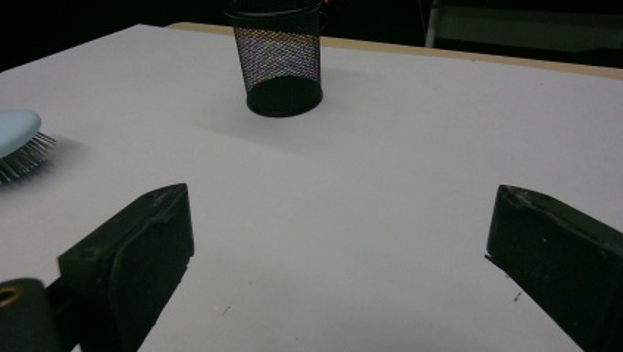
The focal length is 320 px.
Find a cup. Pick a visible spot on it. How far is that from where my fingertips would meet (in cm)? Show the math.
Where the fingertips would meet: pixel (336, 193), depth: about 11.2 cm
Cup: pixel (275, 25), depth: about 26.2 cm
Ahead = object depth - fingertip depth = 26.2 - 11.2 = 15.0 cm
Right of the fingertips: about -3.8 cm
Down from the fingertips: about -13.0 cm
Distance = sqrt(ahead^2 + right^2 + down^2) = sqrt(15.0^2 + (-3.8)^2 + (-13.0)^2) = 20.2 cm
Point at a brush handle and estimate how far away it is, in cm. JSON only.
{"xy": [19, 121], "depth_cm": 26.0}
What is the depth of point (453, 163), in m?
0.252
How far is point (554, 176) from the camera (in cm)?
23.4
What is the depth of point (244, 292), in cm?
18.0
